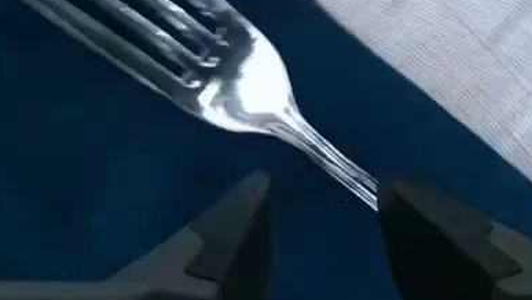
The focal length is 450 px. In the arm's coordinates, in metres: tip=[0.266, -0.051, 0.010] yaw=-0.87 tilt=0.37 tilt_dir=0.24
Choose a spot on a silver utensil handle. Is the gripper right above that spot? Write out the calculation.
Silver utensil handle: at (296, 131)
Going straight down, the gripper lands at: (315, 180)
Gap right in the image ≈ -0.005 m
Gap up in the image ≈ 0.012 m
Image right, in the arm's axes = (cos(yaw), sin(yaw)) = (cos(-0.87), sin(-0.87)) = (0.645, -0.764)
Image up, in the arm's axes = (-sin(yaw), cos(yaw)) = (0.764, 0.645)
Move = gap right × image right + gap up × image up = -0.005 × (0.645, -0.764) + 0.012 × (0.764, 0.645) = (0.006, 0.012) m
New position = tip + move = (0.266, -0.051) + (0.006, 0.012) = (0.272, -0.039) m
Length of the move = √(0.006² + 0.012²) = 0.013 m
Lined up (within 0.02 m)? 0.013 < 0.02, so yes
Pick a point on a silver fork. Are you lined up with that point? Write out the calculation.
Silver fork: at (228, 86)
Going straight down, the gripper lands at: (315, 180)
Gap right in the image ≈ -0.023 m
Gap up in the image ≈ 0.025 m
Image right, in the arm's axes = (cos(yaw), sin(yaw)) = (cos(-0.87), sin(-0.87)) = (0.645, -0.764)
Image up, in the arm's axes = (-sin(yaw), cos(yaw)) = (0.764, 0.645)
Move = gap right × image right + gap up × image up = -0.023 × (0.645, -0.764) + 0.025 × (0.764, 0.645) = (0.004, 0.034) m
New position = tip + move = (0.266, -0.051) + (0.004, 0.034) = (0.270, -0.017) m
Length of the move = √(0.004² + 0.034²) = 0.034 m
Lined up (within 0.02 m)? 0.034 ≥ 0.02, so no
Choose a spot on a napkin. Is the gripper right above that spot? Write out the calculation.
Napkin: at (54, 167)
Going straight down, the gripper lands at: (315, 180)
Gap right in the image ≈ -0.068 m
Gap up in the image ≈ 0.003 m
Image right, in the arm's axes = (cos(yaw), sin(yaw)) = (cos(-0.87), sin(-0.87)) = (0.645, -0.764)
Image up, in the arm's axes = (-sin(yaw), cos(yaw)) = (0.764, 0.645)
Move = gap right × image right + gap up × image up = -0.068 × (0.645, -0.764) + 0.003 × (0.764, 0.645) = (-0.042, 0.054) m
New position = tip + move = (0.266, -0.051) + (-0.042, 0.054) = (0.224, 0.003) m
Length of the move = √((-0.042)² + 0.054²) = 0.068 m
Lined up (within 0.02 m)? 0.068 ≥ 0.02, so no
